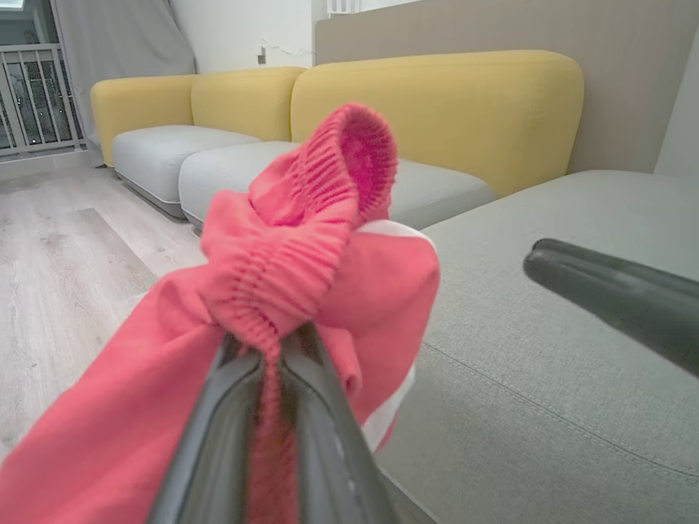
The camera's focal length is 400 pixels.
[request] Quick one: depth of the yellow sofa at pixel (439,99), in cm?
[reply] 135.0 centimeters
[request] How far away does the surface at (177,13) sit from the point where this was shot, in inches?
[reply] 125.8 inches
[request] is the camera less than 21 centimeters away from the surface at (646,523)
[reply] Nope
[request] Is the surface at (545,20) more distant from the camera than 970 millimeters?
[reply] Yep
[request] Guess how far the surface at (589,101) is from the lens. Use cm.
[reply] 133.2 centimeters
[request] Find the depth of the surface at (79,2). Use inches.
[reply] 106.8 inches
